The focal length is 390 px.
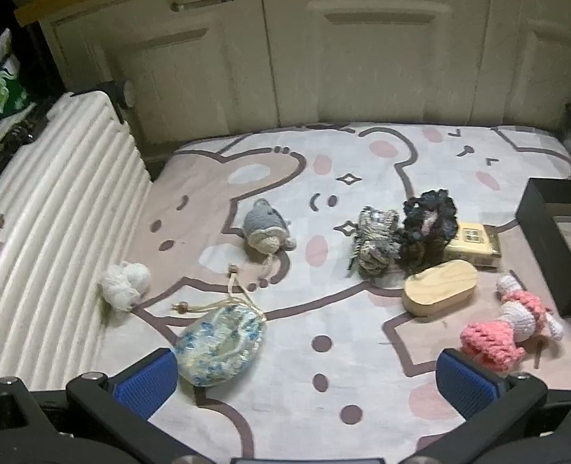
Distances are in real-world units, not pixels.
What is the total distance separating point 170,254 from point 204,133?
0.910 feet

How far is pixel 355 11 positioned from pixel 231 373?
522 millimetres

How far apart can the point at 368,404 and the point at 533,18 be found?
63.4 centimetres

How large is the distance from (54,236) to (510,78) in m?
0.733

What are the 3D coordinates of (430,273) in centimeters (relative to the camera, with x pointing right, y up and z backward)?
(15.9, -4.5, -41.1)

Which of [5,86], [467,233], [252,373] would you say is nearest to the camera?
[252,373]

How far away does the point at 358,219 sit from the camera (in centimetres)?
49.0

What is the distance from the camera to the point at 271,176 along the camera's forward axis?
1.963ft

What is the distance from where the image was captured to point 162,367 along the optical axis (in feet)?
0.411

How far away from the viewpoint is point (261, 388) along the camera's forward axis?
1.195 feet

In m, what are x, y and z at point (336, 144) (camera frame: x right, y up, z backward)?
(0.082, 0.144, -0.630)

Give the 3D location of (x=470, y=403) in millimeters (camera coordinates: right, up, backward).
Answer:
(58, -53, -104)

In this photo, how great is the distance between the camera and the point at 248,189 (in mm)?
582

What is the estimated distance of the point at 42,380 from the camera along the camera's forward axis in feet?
1.066

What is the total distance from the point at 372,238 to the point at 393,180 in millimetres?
155

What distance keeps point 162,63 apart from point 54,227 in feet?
1.126

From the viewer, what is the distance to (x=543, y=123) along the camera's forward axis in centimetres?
63.0

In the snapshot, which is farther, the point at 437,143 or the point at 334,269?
the point at 437,143

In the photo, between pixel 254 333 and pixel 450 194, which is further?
pixel 450 194

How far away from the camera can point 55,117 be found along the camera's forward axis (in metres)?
0.455

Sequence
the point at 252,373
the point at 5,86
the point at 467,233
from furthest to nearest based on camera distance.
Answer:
the point at 5,86, the point at 467,233, the point at 252,373

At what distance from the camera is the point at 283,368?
378 mm
